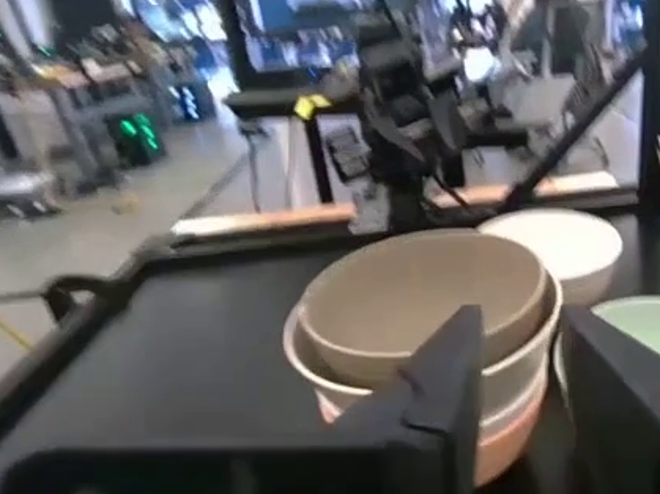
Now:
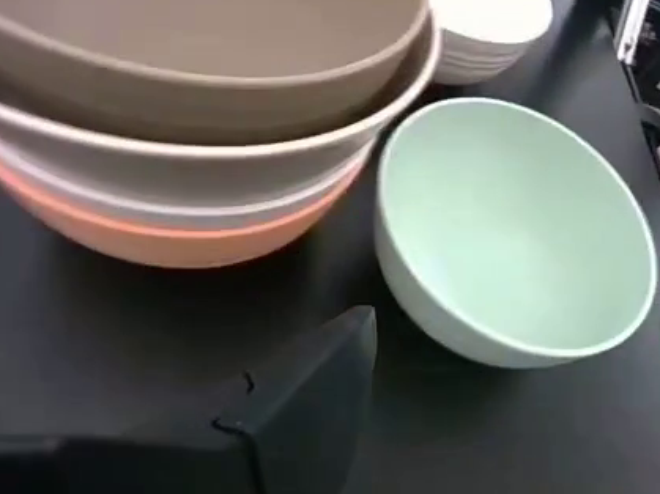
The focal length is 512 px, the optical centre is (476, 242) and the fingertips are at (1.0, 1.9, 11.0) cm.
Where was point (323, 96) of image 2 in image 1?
[502, 338]
